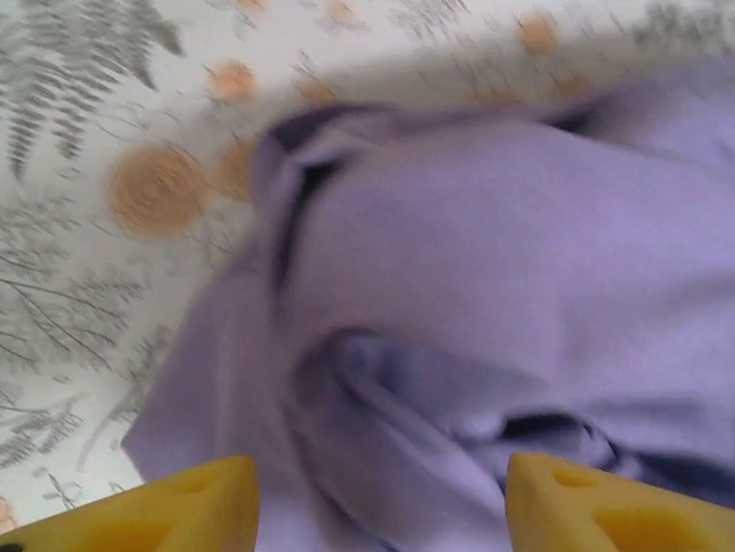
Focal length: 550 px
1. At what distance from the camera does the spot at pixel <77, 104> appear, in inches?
~9.1 in
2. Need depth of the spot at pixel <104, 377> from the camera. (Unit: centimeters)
~21.8 cm
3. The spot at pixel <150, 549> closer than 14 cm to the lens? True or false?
true
